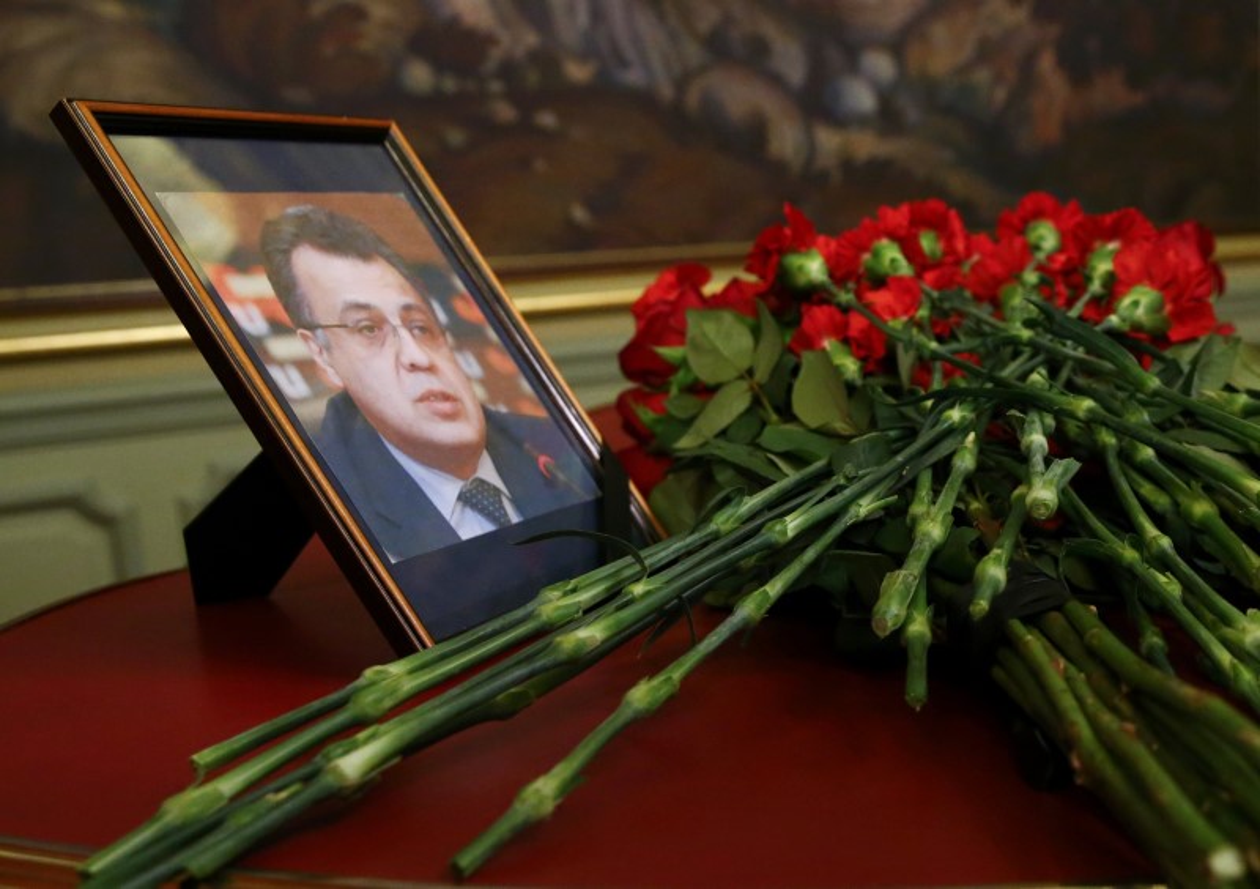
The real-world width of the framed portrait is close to 20.0 centimeters.
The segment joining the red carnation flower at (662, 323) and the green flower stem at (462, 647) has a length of 33.2 centimeters.
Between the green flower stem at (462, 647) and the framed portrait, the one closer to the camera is the green flower stem.
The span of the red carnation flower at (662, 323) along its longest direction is 7.1 centimeters.
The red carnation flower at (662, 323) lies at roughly 101.3 centimeters from the camera.
